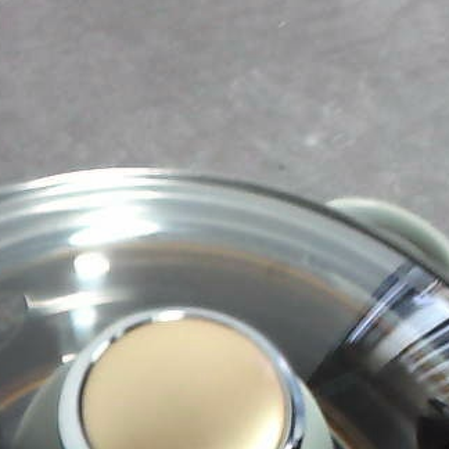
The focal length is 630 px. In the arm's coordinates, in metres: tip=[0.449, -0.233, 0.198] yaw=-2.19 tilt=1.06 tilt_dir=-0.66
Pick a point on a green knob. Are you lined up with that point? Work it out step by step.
Green knob: pixel (183, 420)
Spot straight below the gripper: (210, 422)
Offset right in the image ≈ -0.006 m
Offset up in the image ≈ -0.005 m
Image right, in the arm's axes = (cos(yaw), sin(yaw)) = (cos(-2.19), sin(-2.19)) = (-0.580, -0.814)
Image up, in the arm's axes = (-sin(yaw), cos(yaw)) = (0.814, -0.580)
Move = offset right * image right + offset up * image up = -0.006 * (-0.580, -0.814) + (-0.005) * (0.814, -0.580) = (-0.001, 0.008) m
New position = tip + move = (0.449, -0.233) + (-0.001, 0.008) = (0.448, -0.225) m
Length of the move = sqrt((-0.001)^2 + 0.008^2) = 0.008 m
Lined up (within 0.02 m)? 0.008 < 0.02, so yes
